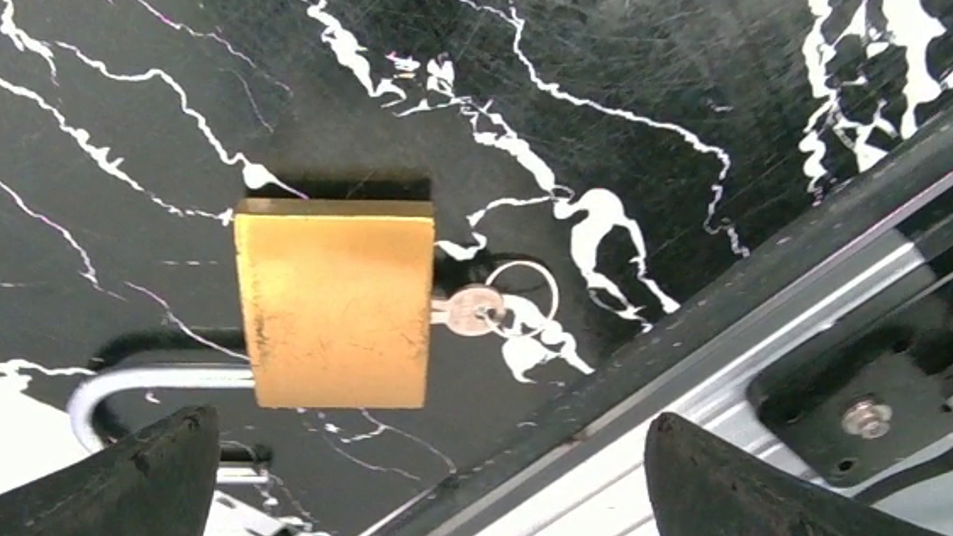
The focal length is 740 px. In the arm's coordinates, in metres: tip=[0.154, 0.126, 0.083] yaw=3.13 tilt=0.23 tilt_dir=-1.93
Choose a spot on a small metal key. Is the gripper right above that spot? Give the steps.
Small metal key: at (472, 312)
Where the gripper would land: (415, 276)
Gap right in the picture: about 0.017 m
Gap up in the picture: about -0.024 m
Picture right, in the arm's axes = (cos(yaw), sin(yaw)) = (cos(3.13), sin(3.13)) = (-1.000, 0.012)
Picture up, in the arm's axes = (-sin(yaw), cos(yaw)) = (-0.012, -1.000)
Move = gap right * picture right + gap up * picture up = 0.017 * (-1.000, 0.012) + (-0.024) * (-0.012, -1.000) = (-0.017, 0.024) m
New position = tip + move = (0.154, 0.126) + (-0.017, 0.024) = (0.137, 0.150) m
Length of the move = sqrt((-0.017)^2 + 0.024^2) = 0.029 m
Lined up (within 0.02 m)? 0.029 >= 0.02, so no
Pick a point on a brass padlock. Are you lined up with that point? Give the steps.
Brass padlock: at (331, 256)
Where the gripper would land: (415, 276)
Gap right in the picture: about -0.022 m
Gap up in the picture: about 0.006 m
Picture right, in the arm's axes = (cos(yaw), sin(yaw)) = (cos(3.13), sin(3.13)) = (-1.000, 0.012)
Picture up, in the arm's axes = (-sin(yaw), cos(yaw)) = (-0.012, -1.000)
Move = gap right * picture right + gap up * picture up = -0.022 * (-1.000, 0.012) + 0.006 * (-0.012, -1.000) = (0.022, -0.006) m
New position = tip + move = (0.154, 0.126) + (0.022, -0.006) = (0.176, 0.120) m
Length of the move = sqrt(0.022^2 + (-0.006)^2) = 0.023 m
Lined up (within 0.02 m)? 0.023 >= 0.02, so no
